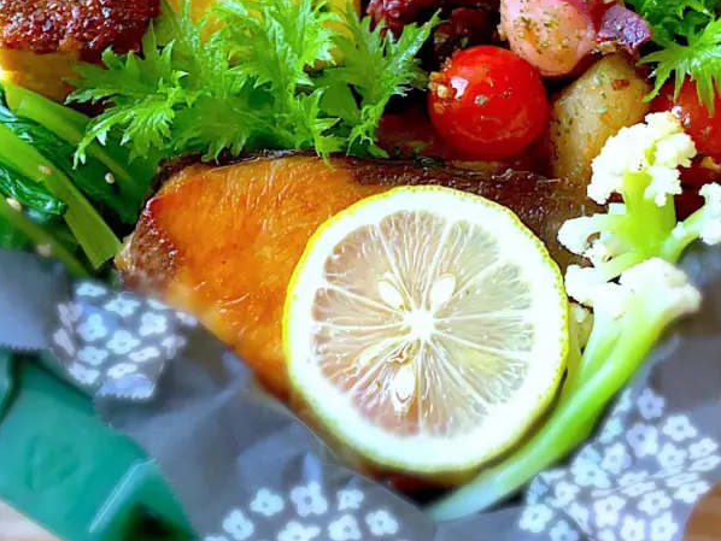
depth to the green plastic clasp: 11.1 inches.
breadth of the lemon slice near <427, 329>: 2.0 inches.
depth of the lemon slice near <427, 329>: 10.7 inches.
